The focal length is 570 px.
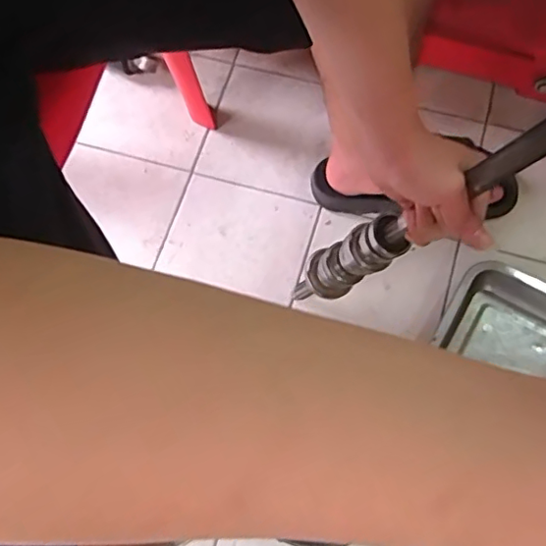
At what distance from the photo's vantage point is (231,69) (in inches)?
36.99

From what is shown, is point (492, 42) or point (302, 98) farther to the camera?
point (302, 98)

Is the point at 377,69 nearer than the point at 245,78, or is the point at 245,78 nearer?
the point at 377,69

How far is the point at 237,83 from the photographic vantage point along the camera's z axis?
36.74 inches

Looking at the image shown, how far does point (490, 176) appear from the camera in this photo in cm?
41.6

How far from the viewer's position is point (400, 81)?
1.335ft

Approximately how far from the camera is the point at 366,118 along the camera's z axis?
42.7cm

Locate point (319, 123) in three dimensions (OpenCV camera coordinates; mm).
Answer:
(72, -228, 892)

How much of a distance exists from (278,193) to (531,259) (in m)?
0.37

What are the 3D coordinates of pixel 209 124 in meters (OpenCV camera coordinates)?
(-0.095, -0.224, 0.888)

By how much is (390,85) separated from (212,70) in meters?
0.59

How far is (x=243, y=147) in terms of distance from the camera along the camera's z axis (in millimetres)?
889

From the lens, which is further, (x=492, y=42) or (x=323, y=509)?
(x=492, y=42)

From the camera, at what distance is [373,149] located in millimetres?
446

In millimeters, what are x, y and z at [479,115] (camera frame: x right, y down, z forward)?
(321, -243, 898)

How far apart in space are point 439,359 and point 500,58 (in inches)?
31.39

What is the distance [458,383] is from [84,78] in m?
0.40

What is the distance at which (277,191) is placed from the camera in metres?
0.86

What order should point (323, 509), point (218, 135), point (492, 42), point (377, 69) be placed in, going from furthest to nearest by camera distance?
1. point (218, 135)
2. point (492, 42)
3. point (377, 69)
4. point (323, 509)

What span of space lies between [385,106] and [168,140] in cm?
55.6

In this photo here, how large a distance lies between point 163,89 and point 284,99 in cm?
19.3

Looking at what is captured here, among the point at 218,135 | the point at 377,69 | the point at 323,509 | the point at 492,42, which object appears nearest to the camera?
the point at 323,509

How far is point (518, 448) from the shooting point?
152 millimetres
